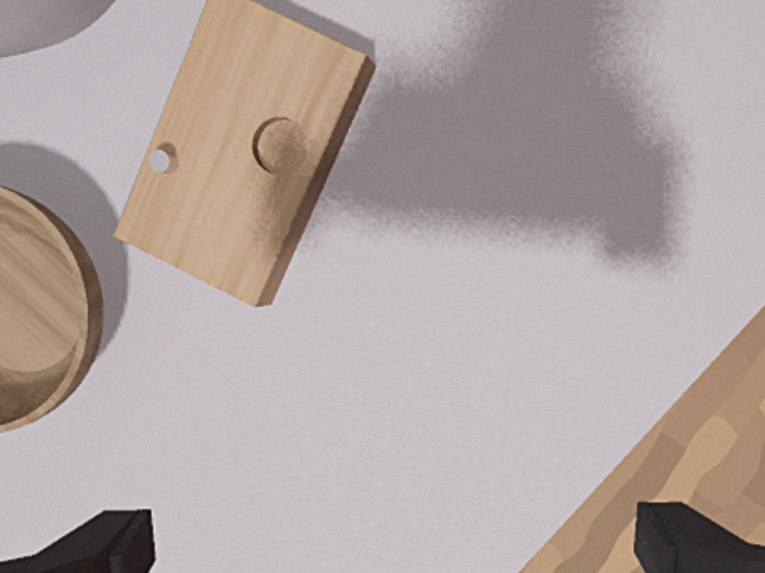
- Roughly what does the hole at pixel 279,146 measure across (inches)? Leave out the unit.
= 0.7
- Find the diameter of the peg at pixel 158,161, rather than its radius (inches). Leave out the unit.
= 0.3
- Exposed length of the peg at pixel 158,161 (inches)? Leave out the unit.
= 0.3
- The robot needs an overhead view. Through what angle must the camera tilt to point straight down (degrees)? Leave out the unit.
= 11
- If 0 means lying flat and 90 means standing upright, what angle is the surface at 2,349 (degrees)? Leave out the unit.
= 0
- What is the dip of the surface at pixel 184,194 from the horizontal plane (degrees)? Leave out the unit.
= 0
